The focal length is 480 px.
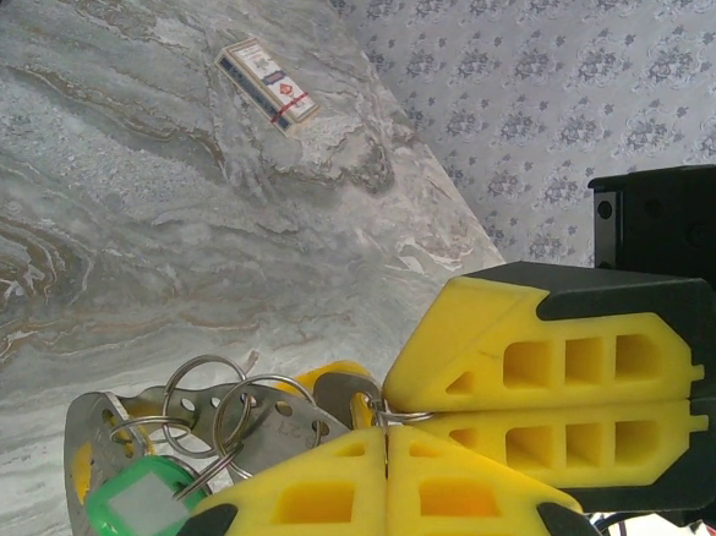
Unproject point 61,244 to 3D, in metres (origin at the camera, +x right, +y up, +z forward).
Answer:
(-0.151, 0.012, 0.250)

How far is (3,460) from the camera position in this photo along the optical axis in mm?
189

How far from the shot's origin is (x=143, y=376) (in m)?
0.243

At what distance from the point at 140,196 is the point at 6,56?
0.346 ft

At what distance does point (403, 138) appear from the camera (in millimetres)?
633

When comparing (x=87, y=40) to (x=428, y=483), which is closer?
(x=428, y=483)

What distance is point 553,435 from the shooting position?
0.101m

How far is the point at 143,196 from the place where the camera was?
0.300 metres

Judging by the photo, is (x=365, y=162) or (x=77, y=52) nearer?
(x=77, y=52)

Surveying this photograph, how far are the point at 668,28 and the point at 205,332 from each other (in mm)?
644

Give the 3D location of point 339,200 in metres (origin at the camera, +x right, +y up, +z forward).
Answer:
(-0.017, 0.063, 0.452)

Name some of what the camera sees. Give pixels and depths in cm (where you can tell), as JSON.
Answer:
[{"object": "keyring", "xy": [404, 413]}, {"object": "green tag", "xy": [136, 508], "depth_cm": 12.3}, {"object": "keys", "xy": [230, 422], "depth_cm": 11.9}, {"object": "white-and-pink card", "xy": [266, 83], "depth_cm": 43.0}]

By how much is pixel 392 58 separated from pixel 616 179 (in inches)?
27.67

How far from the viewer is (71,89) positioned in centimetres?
30.4

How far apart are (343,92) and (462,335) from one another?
527 mm

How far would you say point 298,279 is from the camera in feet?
1.172

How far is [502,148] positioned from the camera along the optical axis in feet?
2.325

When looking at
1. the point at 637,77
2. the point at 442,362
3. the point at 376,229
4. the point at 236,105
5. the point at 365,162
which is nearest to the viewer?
the point at 442,362
